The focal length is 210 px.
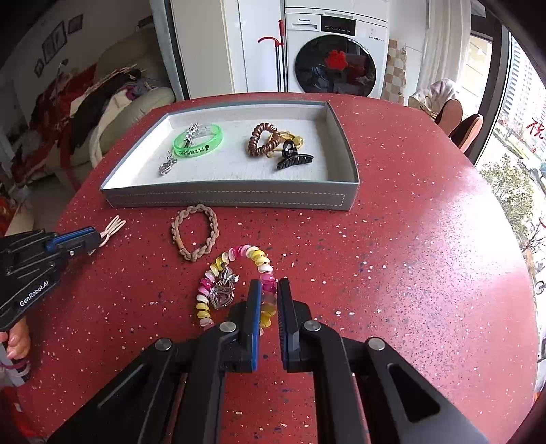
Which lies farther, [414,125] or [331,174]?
[414,125]

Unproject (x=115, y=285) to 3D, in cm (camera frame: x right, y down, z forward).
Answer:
(-14.8, 5.0, 16.1)

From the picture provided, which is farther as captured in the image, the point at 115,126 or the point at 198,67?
the point at 198,67

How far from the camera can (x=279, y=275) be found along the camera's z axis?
16.0 centimetres

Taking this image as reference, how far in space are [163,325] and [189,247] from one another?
0.074m

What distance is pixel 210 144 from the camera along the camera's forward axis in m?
0.256

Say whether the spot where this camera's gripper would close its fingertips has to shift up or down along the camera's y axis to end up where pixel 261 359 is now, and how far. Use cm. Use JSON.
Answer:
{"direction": "down", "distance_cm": 4.9}

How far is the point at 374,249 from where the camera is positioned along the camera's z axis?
0.550 ft

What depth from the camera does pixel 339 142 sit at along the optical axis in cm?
22.9

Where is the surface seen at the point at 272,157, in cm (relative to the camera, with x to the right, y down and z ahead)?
(0.6, -9.1, 24.3)

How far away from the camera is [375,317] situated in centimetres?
13.4

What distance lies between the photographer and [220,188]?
18.2 centimetres

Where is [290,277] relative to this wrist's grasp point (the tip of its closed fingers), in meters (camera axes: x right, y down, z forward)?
(0.017, -0.003, 0.030)

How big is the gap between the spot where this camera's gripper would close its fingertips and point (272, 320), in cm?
2.8

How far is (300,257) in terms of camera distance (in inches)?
6.65

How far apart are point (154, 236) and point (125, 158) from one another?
0.144 meters

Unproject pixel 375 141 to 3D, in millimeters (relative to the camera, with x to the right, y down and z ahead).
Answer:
(166, -141, 271)

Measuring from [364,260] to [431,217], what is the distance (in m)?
0.113

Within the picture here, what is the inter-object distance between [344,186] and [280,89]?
1080 millimetres

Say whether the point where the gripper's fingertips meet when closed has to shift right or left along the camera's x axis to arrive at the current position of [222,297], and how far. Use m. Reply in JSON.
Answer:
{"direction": "left", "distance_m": 0.034}

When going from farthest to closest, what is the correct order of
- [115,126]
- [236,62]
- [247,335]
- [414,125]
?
[236,62] > [115,126] > [414,125] > [247,335]

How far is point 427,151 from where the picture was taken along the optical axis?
26.3 cm

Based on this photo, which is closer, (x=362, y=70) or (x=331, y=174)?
(x=331, y=174)

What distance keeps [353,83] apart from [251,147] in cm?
119.2

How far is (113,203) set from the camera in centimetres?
21.4

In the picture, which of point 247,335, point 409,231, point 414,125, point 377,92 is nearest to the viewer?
point 247,335

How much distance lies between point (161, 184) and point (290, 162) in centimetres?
13.7
